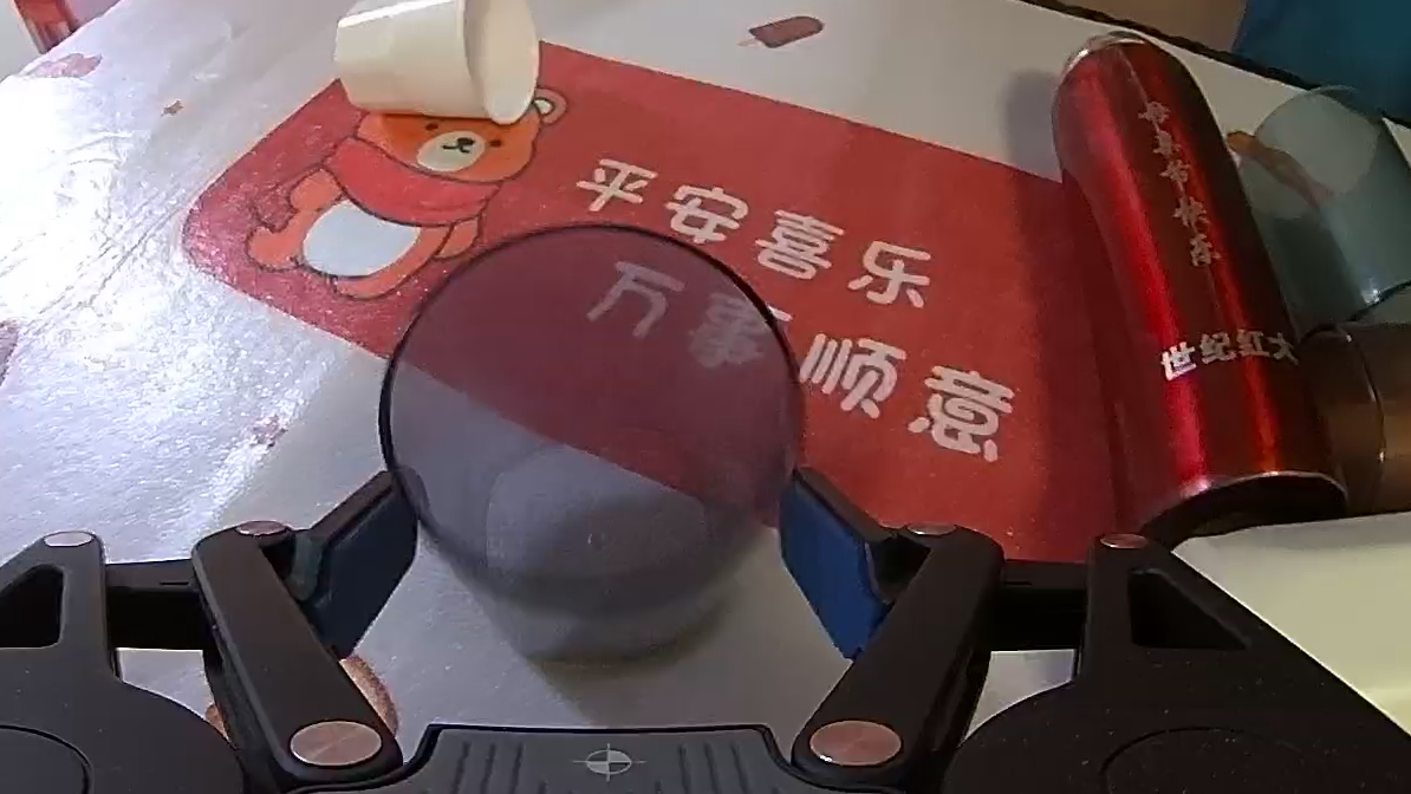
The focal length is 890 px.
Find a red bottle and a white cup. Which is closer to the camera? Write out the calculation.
Red bottle: pixel (1184, 280), depth: about 19.7 cm
White cup: pixel (437, 44), depth: about 32.1 cm
Depths: 19.7 < 32.1
Closer to the camera: red bottle
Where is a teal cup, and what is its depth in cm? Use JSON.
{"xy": [1350, 197], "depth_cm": 21.8}
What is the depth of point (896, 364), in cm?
25.5
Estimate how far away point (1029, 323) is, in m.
0.261
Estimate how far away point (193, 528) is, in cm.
23.3
